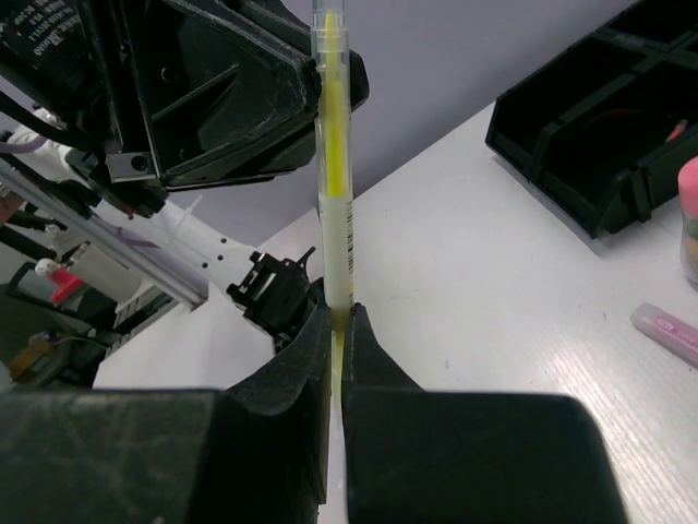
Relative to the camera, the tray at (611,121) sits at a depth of 47.5 cm.
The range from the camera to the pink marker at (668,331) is 34.5 cm.
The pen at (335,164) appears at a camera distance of 12.1 cm.
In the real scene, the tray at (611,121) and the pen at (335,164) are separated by 47.5 cm, point to point.
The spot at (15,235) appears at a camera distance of 122.6 cm.
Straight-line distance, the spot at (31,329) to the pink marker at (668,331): 279.2 cm.
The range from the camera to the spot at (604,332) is 38.7 cm.
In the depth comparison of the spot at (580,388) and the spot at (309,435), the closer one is the spot at (309,435).
